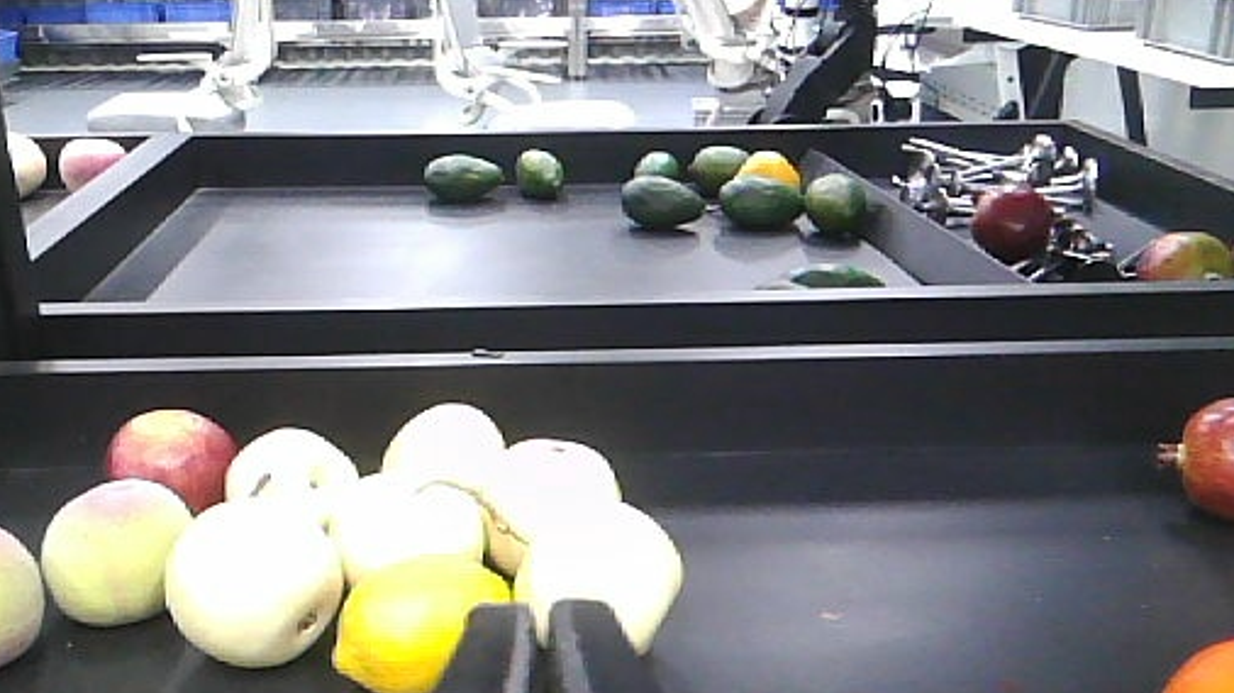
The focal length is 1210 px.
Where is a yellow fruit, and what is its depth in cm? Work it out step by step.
Location: (403, 616)
Edge pixels: (356, 682), (461, 557)
Size in pixels = √((461 − 356)² + (682 − 557)²) = 163 px
True size ≈ 7.7 cm
Depth = focal length × true size ÷ size in pixels = 1210 × 7.7 ÷ 163 = 57.2 cm
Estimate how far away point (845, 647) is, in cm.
62.4
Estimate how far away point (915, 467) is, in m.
0.818
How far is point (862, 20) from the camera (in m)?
2.425
